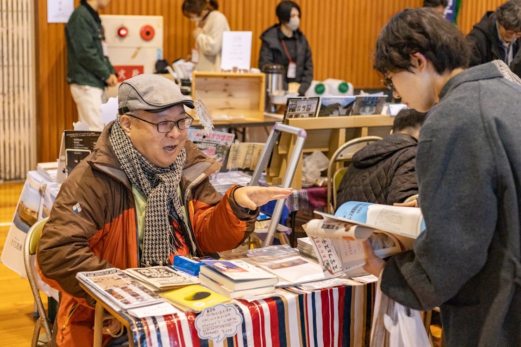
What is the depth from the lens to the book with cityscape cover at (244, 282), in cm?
177.0
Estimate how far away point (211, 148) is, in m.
3.459
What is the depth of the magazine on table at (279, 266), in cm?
205.7
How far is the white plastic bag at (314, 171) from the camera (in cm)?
402.7
